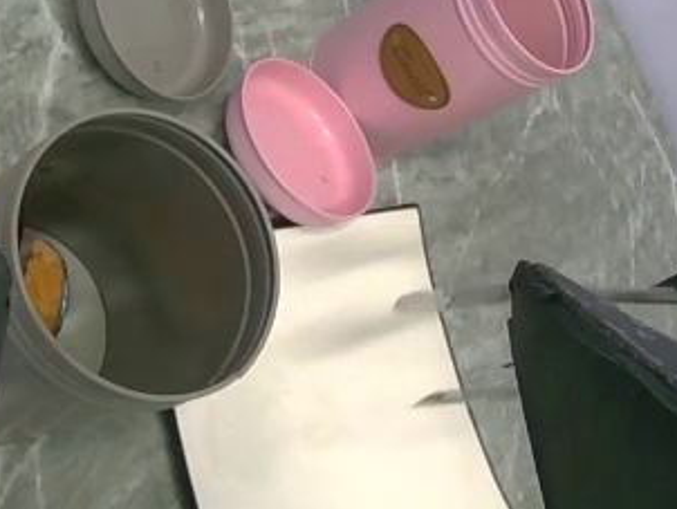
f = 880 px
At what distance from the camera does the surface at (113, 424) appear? 17.4 inches
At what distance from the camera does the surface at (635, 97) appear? 34.8 inches
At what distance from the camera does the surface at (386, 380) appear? 21.7 inches
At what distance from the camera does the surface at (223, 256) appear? 14.0 inches
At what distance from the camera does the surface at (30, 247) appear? 16.1 inches
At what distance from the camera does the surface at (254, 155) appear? 19.8 inches
